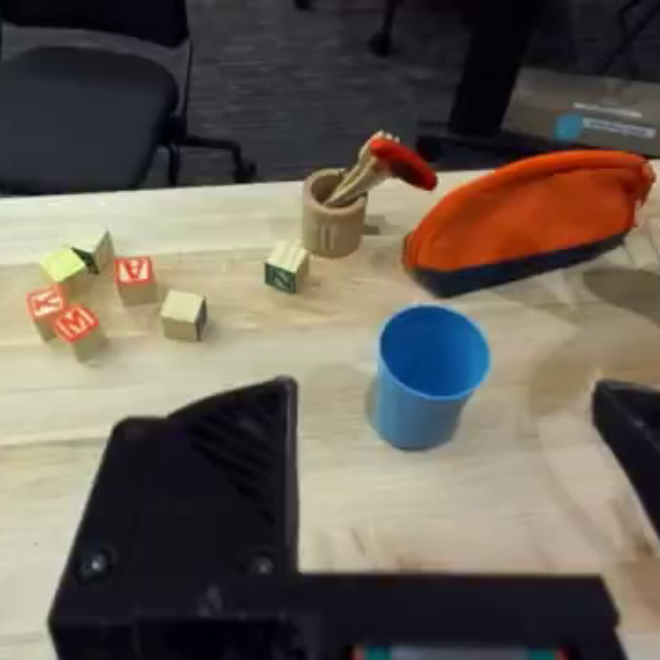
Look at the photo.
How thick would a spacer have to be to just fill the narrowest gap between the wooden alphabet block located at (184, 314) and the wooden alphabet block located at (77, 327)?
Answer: 1.9 in
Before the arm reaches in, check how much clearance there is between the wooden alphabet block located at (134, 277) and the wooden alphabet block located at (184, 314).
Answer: 0.8 in
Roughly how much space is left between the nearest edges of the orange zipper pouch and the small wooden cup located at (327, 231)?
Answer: 1.7 in
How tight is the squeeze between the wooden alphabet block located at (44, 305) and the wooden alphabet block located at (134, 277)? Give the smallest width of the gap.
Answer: 1.7 in
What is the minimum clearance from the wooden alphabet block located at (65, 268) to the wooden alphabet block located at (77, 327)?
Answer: 1.1 in
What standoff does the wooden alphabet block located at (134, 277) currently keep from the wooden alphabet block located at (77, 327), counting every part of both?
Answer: 1.4 in
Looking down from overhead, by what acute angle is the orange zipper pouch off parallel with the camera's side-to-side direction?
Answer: 20 degrees
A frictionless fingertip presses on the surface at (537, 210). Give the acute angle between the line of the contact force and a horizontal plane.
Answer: 34 degrees
